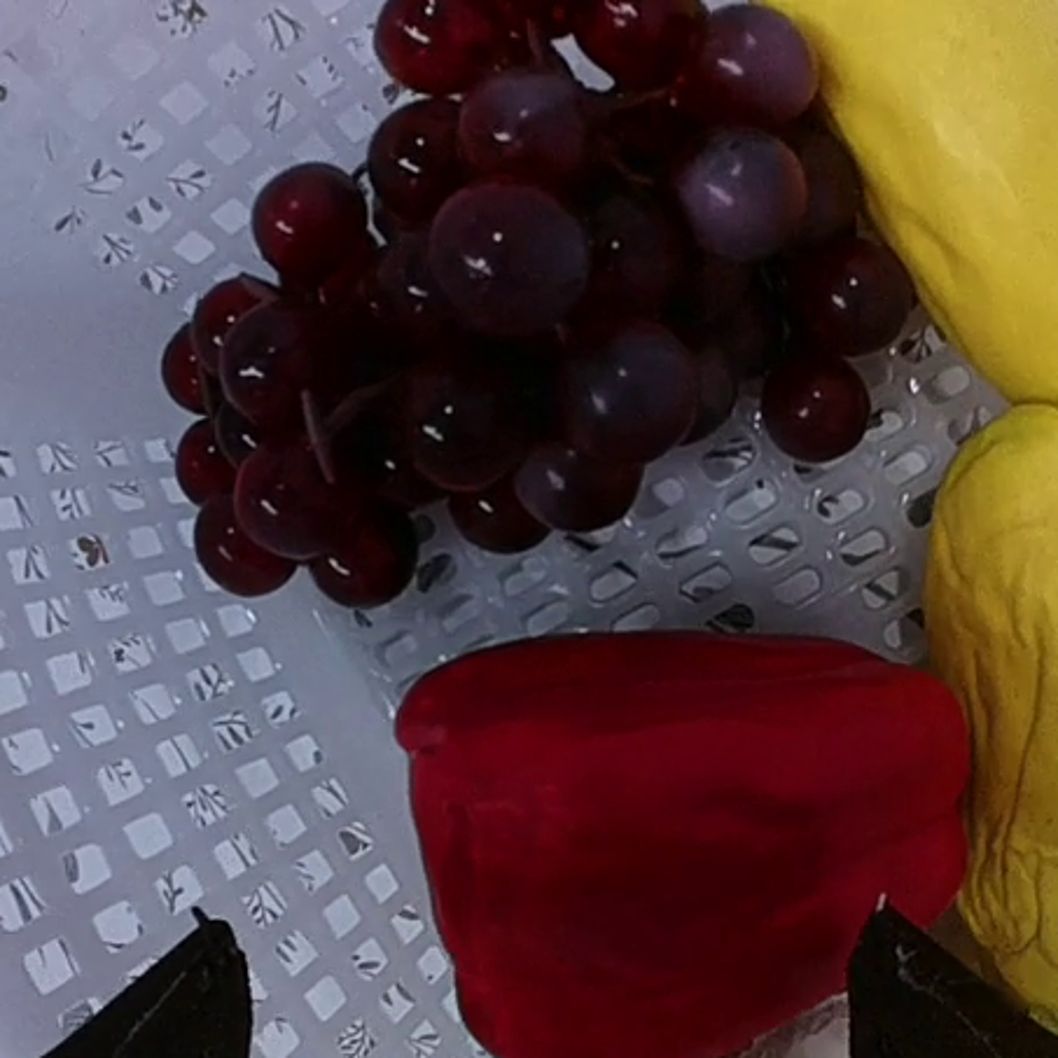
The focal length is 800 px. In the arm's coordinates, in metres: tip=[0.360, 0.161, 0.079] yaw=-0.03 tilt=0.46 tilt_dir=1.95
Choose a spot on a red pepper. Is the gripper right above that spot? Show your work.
Red pepper: at (669, 823)
Going straight down, the gripper lands at: (546, 963)
Error right in the image ≈ 0.015 m
Error up in the image ≈ 0.019 m
Image right, in the arm's axes = (cos(yaw), sin(yaw)) = (cos(-0.03), sin(-0.03)) = (1.000, -0.030)
Image up, in the arm's axes = (-sin(yaw), cos(yaw)) = (0.030, 1.000)
Move = error right · image right + error up · image up = 0.015 · (1.000, -0.030) + 0.019 · (0.030, 1.000) = (0.016, 0.019) m
Target = tip + move = (0.360, 0.161) + (0.016, 0.019) = (0.376, 0.180) m
Distance to move = √(0.016² + 0.019²) = 0.025 m
Lined up (within 0.02 m)? 0.025 ≥ 0.02, so no
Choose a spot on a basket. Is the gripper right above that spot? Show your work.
Basket: at (57, 746)
Going straight down, the gripper lands at: (546, 963)
Error right in the image ≈ -0.078 m
Error up in the image ≈ 0.024 m
Image right, in the arm's axes = (cos(yaw), sin(yaw)) = (cos(-0.03), sin(-0.03)) = (1.000, -0.030)
Image up, in the arm's axes = (-sin(yaw), cos(yaw)) = (0.030, 1.000)
Move = error right · image right + error up · image up = -0.078 · (1.000, -0.030) + 0.024 · (0.030, 1.000) = (-0.077, 0.026) m
Target = tip + move = (0.360, 0.161) + (-0.077, 0.026) = (0.283, 0.187) m
Distance to move = √((-0.077)² + 0.026²) = 0.081 m
Lined up (within 0.02 m)? 0.081 ≥ 0.02, so no
